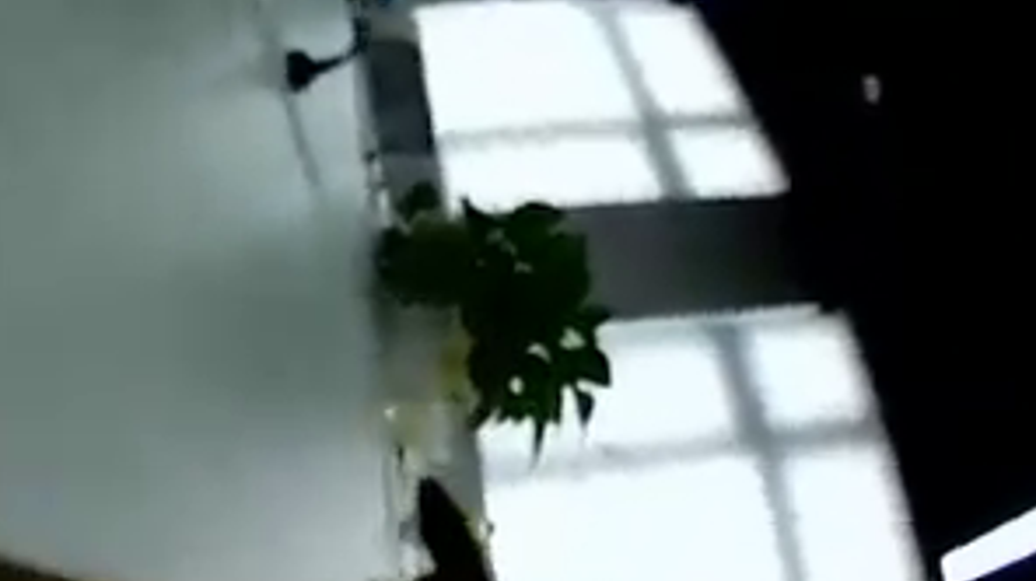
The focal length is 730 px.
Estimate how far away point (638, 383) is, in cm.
278.3
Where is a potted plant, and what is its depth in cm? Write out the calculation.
Location: (505, 271)
Edge pixels: (459, 334), (587, 249)
Apparent span = √((587 − 459)² + (334 − 249)²) = 154 px
Real span ≈ 21.7 cm
Depth = focal length × real span ÷ apparent span = 730 × 21.7 ÷ 154 = 102.9 cm
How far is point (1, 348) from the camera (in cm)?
16.5
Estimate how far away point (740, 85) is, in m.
3.418
